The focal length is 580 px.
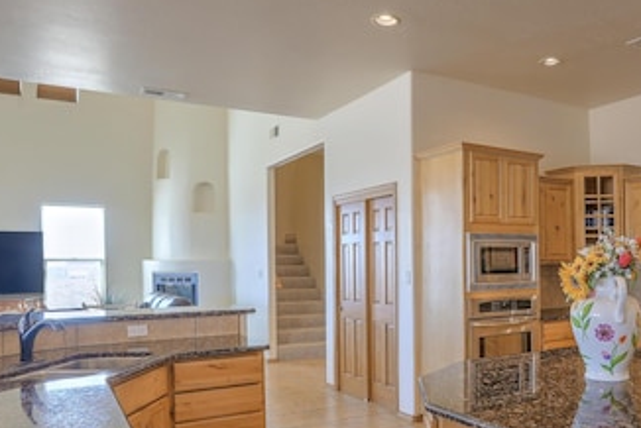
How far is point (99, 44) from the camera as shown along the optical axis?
4732 millimetres

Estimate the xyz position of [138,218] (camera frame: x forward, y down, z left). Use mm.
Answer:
(11214, 145, 3150)

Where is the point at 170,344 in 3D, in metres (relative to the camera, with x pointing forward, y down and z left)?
(3.71, 0.82, 0.89)

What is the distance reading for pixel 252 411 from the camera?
3429 mm

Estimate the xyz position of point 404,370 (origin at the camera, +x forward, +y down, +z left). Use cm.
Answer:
(503, 141, -76)

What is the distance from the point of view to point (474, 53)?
4577 millimetres

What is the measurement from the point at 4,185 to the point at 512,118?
8.48m

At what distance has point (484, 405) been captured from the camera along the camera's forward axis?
1.77 m

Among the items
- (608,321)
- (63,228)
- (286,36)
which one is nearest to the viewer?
(608,321)

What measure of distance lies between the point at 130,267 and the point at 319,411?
6.64 metres

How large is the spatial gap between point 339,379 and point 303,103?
2.94m

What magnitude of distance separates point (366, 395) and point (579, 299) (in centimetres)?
389

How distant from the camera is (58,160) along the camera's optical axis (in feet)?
35.5

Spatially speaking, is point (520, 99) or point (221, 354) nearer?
point (221, 354)

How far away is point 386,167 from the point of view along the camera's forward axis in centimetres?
539

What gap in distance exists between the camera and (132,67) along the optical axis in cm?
524

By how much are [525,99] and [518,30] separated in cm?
170

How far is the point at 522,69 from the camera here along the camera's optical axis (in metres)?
4.88

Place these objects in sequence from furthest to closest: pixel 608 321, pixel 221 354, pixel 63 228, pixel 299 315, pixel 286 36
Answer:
pixel 63 228
pixel 299 315
pixel 286 36
pixel 221 354
pixel 608 321

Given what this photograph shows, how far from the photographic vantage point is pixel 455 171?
4.56 m

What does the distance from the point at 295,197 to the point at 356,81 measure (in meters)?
5.98

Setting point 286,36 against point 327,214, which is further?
point 327,214

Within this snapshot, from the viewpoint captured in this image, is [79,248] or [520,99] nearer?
[520,99]
